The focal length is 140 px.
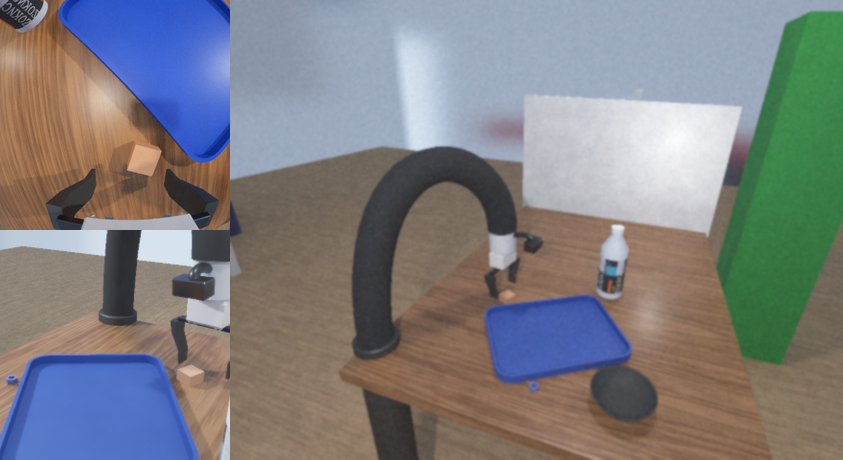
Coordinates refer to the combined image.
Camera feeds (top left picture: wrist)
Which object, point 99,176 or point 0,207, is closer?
point 99,176

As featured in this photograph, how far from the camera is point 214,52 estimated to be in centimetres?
13.5

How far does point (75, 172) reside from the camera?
0.16 m

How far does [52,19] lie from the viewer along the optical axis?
6.04 inches

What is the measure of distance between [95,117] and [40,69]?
10.2 cm

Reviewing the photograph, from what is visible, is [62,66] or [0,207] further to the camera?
[0,207]

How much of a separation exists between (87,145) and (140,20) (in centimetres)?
17.1

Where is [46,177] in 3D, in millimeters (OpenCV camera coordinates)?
(-102, 92, 169)

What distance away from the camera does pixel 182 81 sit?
0.14 metres

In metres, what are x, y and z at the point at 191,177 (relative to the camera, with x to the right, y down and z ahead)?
(0.103, 0.086, 0.151)

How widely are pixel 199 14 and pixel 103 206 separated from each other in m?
0.31

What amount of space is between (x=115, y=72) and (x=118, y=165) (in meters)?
0.11

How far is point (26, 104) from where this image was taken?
0.539 ft

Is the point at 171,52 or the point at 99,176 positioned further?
the point at 99,176

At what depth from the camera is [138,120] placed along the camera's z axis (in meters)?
0.15

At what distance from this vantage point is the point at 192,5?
0.431ft

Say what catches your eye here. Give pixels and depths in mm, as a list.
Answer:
- block (143, 158): 136 mm
- tray (177, 63): 141 mm

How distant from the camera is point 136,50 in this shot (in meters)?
0.14
